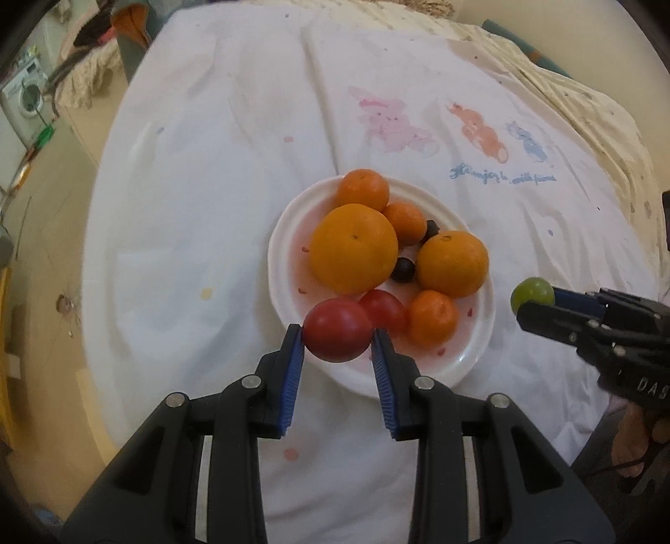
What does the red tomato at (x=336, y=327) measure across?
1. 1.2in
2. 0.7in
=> 1.
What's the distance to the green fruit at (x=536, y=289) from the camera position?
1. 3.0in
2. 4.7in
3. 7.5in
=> 2.
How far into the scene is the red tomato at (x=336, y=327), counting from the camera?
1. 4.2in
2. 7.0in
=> 1.
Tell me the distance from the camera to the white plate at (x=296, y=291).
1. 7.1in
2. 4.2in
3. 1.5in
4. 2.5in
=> 1.
